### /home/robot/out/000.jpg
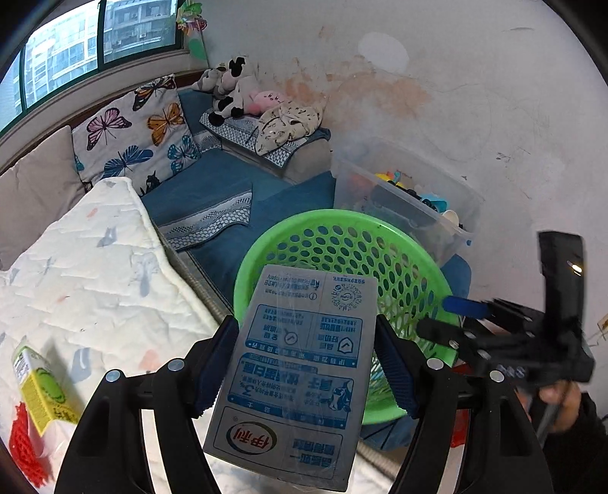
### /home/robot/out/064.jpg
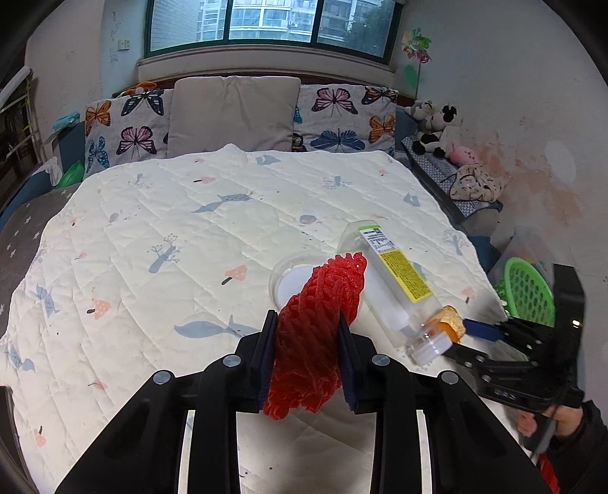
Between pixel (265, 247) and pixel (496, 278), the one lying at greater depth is pixel (496, 278).
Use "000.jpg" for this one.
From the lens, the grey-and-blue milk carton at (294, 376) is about 8.8 centimeters away.
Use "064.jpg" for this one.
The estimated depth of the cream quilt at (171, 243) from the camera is 26.1 centimeters.
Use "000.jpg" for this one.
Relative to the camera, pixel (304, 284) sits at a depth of 11.8 centimeters.
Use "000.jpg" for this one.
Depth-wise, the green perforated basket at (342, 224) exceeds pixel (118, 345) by 16.2 centimeters.
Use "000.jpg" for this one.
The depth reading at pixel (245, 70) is 81.0 centimeters.
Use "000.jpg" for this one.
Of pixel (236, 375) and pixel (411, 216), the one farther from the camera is pixel (411, 216).
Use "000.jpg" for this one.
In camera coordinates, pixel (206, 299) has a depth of 23.2 centimeters.
